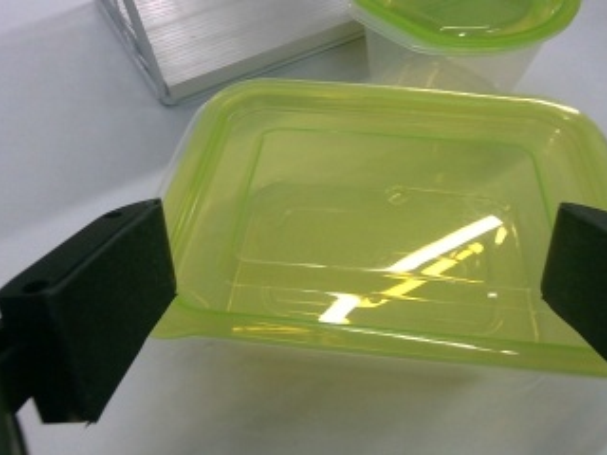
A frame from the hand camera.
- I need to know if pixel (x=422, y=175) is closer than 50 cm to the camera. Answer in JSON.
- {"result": true}
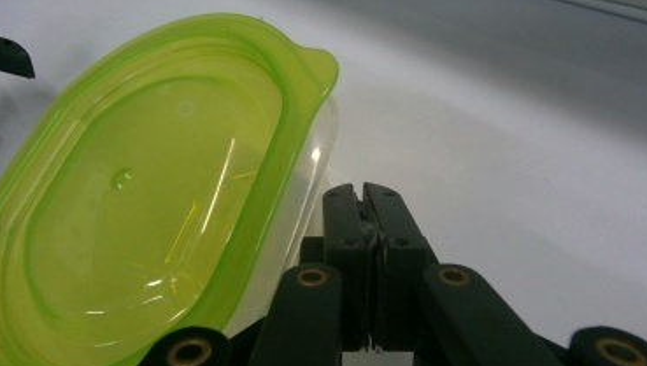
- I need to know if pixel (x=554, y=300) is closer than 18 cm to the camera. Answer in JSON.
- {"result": true}
